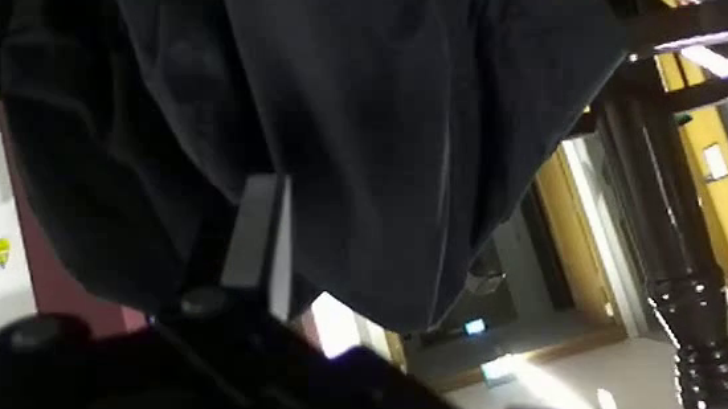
Estimate the camera's range to point column 430, row 98. Measure in inches.
11.1 inches.
How far does point column 511, row 115 sit from point column 123, row 57 (inches)?
9.6 inches.
At what distance from the camera does point column 436, row 156 appear (inches)?
11.5 inches.
Which is nearer in depth, point column 237, row 39 or point column 123, row 57?
Point column 237, row 39.
Farther one, point column 651, row 74 or point column 171, row 35?
Point column 651, row 74.
Report the depth value at point column 511, row 115. Measure in inches.
13.7 inches.
